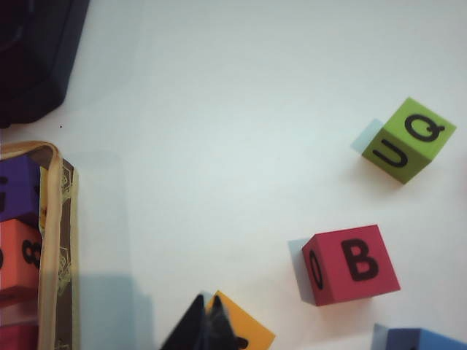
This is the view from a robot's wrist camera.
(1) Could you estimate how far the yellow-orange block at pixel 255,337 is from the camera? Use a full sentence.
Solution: The range from the camera to the yellow-orange block at pixel 255,337 is 22.0 cm.
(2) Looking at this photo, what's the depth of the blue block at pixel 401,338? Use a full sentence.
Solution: The distance between the lens and the blue block at pixel 401,338 is 24.7 cm.
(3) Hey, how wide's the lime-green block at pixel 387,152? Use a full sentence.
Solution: A gripper closing on the lime-green block at pixel 387,152 needs an opening of about 4.9 cm.
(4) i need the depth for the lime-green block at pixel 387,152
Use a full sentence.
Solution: The estimated depth of the lime-green block at pixel 387,152 from the camera is 31.6 cm.
